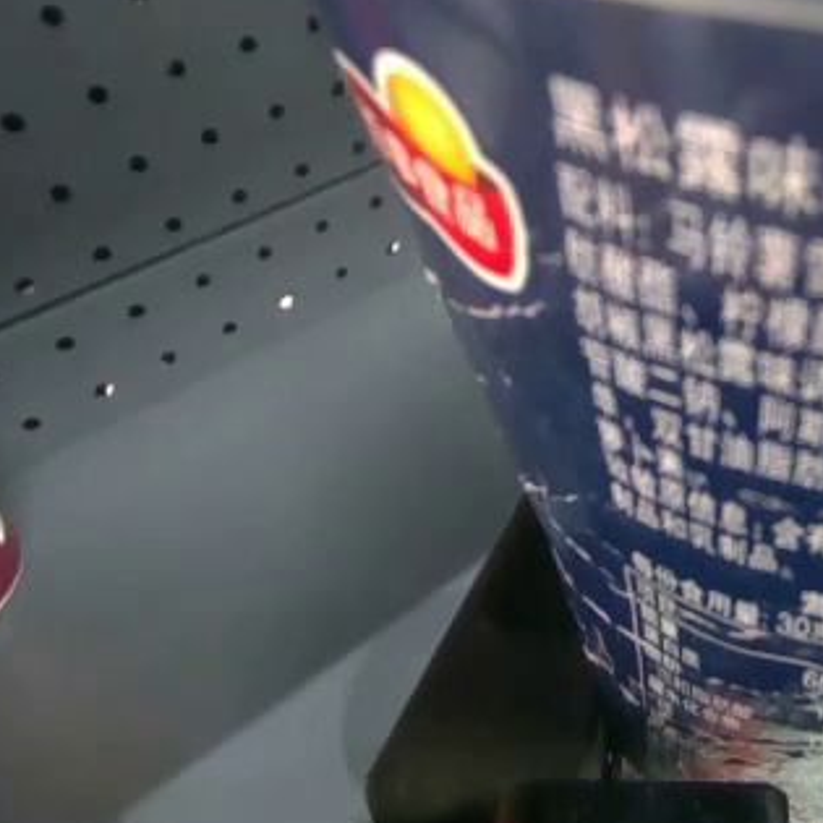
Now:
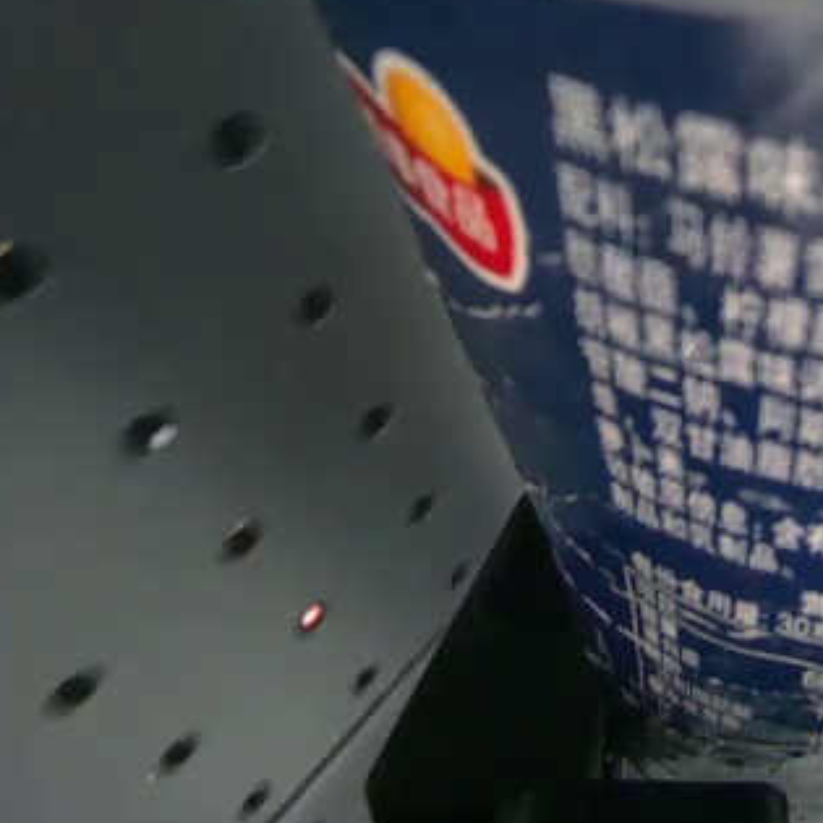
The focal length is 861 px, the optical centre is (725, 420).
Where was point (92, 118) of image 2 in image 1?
out of view
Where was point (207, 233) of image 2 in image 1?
out of view
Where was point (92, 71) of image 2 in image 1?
out of view
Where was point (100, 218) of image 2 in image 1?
out of view
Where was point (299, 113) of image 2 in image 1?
out of view
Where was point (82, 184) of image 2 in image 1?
out of view
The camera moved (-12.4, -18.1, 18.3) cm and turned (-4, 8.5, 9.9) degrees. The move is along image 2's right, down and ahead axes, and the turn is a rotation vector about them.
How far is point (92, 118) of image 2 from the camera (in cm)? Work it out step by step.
Same point in image 1: out of view, so can't triangulate
Depth ≈ 7.8 cm
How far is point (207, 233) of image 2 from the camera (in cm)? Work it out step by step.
Same point in image 1: out of view, so can't triangulate
Depth ≈ 9.2 cm
